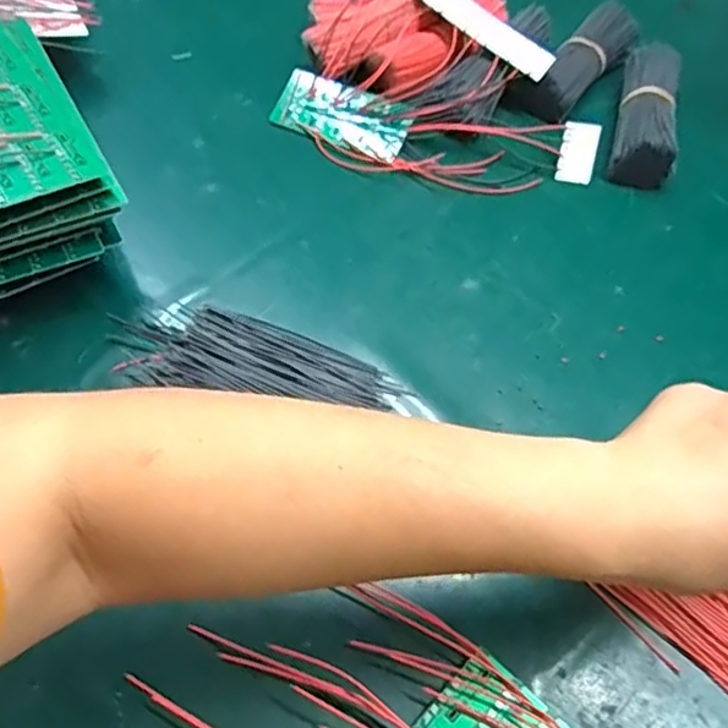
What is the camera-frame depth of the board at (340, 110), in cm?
53.8
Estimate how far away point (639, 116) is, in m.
0.515
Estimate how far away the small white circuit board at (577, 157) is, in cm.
51.4
